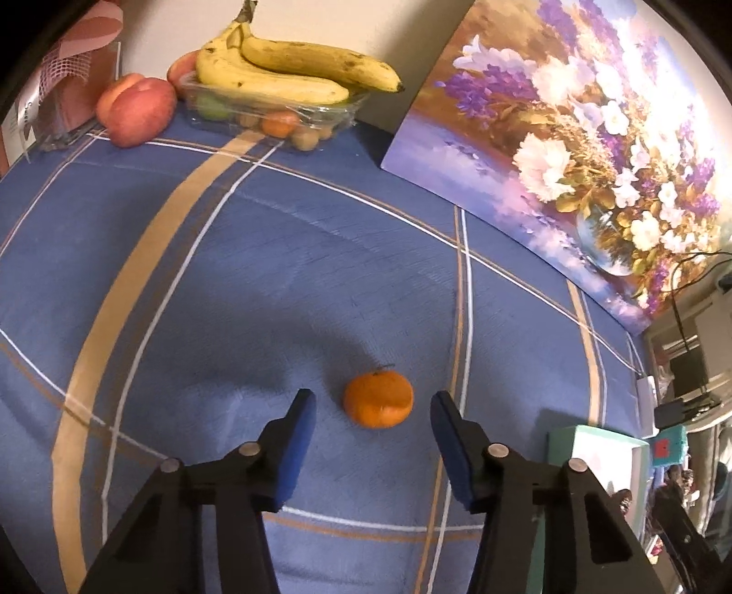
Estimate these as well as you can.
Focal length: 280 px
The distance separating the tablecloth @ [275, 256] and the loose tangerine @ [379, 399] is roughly 0.109m.
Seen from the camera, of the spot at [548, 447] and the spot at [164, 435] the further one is the spot at [548, 447].
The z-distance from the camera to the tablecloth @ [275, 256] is 0.169m.
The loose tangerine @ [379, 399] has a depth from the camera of 0.130m.
